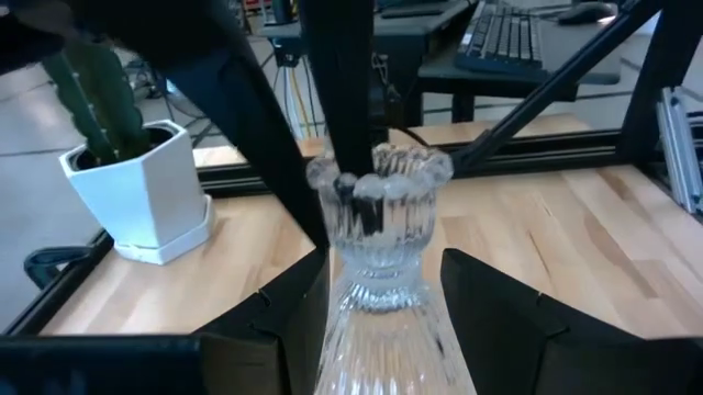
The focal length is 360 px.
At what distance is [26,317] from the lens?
38.0 cm

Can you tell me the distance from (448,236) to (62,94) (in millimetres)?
433

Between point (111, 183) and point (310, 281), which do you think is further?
point (111, 183)

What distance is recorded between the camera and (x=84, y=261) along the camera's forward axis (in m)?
0.441

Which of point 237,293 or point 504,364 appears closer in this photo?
point 504,364

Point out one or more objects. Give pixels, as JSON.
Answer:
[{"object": "clear glass holder", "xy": [378, 237]}]

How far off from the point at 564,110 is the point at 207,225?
24.31 inches

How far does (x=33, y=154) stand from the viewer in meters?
2.914

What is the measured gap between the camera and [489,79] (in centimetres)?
65.9

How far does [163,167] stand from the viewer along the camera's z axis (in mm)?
396

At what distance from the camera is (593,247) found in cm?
37.8

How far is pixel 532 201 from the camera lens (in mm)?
451

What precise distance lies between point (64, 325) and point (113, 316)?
0.054 metres

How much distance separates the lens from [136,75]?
3.642 metres

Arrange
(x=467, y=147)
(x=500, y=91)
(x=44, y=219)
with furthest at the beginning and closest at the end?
(x=44, y=219)
(x=500, y=91)
(x=467, y=147)

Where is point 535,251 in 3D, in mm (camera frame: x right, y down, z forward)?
(195, 55, 382)

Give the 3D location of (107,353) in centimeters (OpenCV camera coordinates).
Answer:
(-2.5, 1.6, 3.6)

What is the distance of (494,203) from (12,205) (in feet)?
9.938
